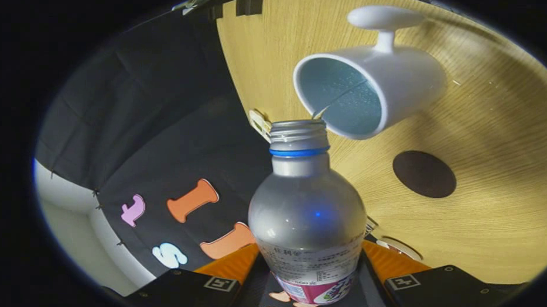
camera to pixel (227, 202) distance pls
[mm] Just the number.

783

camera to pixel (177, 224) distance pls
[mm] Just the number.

747

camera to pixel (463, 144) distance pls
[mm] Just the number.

106

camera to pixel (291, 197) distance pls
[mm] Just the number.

83

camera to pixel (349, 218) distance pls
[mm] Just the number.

79

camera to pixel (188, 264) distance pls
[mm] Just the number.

676

